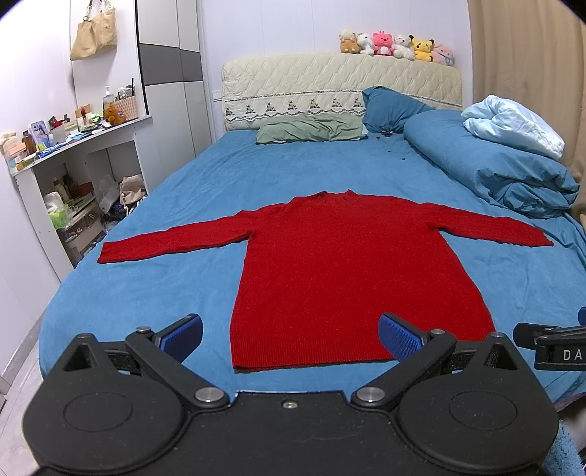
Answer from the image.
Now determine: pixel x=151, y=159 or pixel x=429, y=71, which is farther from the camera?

Pixel x=429, y=71

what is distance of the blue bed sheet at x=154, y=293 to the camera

48.2 centimetres

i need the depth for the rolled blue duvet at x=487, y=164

68.3 centimetres

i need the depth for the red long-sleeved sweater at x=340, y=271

50.6 centimetres

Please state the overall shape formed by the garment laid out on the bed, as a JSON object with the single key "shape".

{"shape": "T-shape"}

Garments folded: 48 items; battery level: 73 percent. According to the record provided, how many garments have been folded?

48 items

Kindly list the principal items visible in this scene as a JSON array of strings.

["bed", "red sweater", "blue duvet", "white blanket", "green pillow", "blue pillow", "plush toys", "headboard", "curtain", "desk", "wardrobe", "beige bag", "robot grippers"]

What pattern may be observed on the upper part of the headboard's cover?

A quilted diamond pattern

